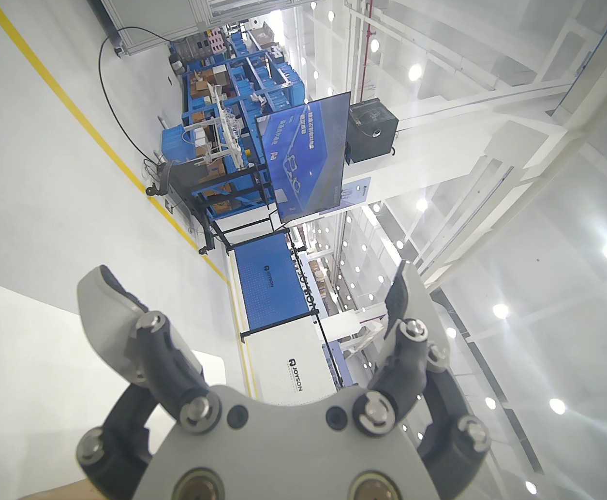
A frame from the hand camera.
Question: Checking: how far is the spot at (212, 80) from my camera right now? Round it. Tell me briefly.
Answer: Depth: 5.0 m.

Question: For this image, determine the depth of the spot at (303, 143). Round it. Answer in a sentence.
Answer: I'd say 2.2 m.

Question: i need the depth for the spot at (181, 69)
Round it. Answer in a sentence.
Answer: It's 4.6 m away.

